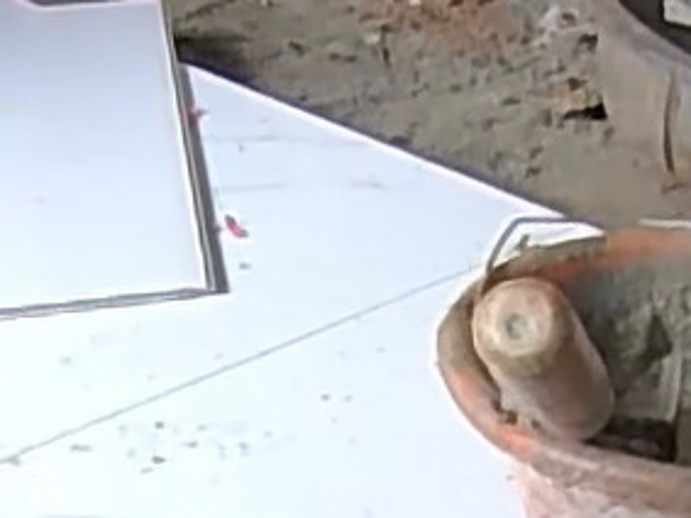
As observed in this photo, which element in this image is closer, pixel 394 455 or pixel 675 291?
pixel 675 291

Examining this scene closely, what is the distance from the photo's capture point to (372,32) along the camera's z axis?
2.09 metres

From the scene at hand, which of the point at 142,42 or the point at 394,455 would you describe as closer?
the point at 394,455

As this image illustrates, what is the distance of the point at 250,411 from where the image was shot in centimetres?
98.4

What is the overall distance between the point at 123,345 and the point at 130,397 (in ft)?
0.30

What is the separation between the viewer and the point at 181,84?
172.6cm

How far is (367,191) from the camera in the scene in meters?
1.36

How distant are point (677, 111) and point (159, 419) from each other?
551 millimetres

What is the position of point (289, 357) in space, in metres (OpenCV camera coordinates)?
(-0.040, 0.071, 1.057)

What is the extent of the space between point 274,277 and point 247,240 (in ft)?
0.21

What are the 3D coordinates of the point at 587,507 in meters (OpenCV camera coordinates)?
(0.107, 0.110, 0.639)

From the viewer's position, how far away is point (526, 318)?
47.9 centimetres

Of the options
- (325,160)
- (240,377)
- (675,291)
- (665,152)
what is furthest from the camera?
(325,160)

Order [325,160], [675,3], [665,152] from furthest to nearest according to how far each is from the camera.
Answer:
[675,3], [325,160], [665,152]

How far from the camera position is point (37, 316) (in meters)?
1.15

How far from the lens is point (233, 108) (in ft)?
5.51

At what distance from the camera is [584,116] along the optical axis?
1649 millimetres

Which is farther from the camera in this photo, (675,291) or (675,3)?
(675,3)

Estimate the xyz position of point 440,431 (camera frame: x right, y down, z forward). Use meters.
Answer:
(0.062, 0.113, 0.950)

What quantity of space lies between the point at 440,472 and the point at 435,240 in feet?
1.08

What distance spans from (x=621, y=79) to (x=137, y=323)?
1.636ft

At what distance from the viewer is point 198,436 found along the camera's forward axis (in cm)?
96.0

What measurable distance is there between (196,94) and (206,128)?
0.555 ft
